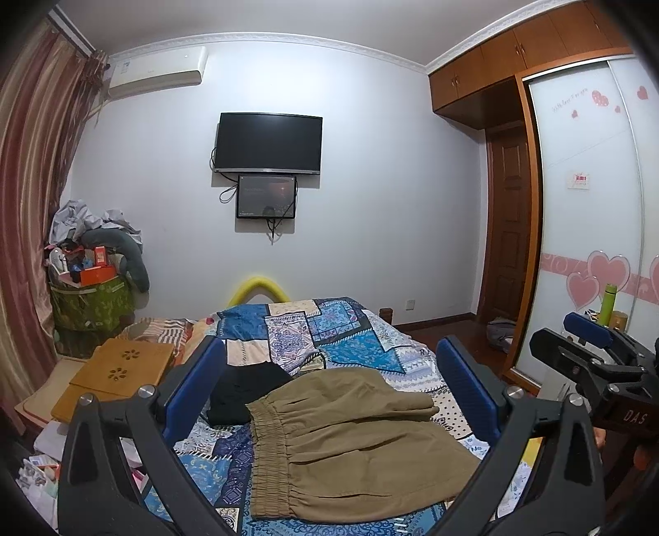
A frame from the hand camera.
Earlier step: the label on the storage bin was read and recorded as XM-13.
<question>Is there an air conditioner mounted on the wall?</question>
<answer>Yes, there is.</answer>
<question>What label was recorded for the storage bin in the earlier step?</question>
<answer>The label recorded for the storage bin was XM-13.</answer>
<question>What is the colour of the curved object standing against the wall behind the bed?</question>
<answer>The curved object is yellow.</answer>
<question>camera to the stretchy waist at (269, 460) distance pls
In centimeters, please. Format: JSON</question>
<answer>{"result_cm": 28}</answer>
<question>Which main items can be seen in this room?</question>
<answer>The view includes a bed with a patchwork cover, folded garments, a wall-mounted screen, an air conditioner, a curtain, a wardrobe with sliding doors and a wooden door.</answer>
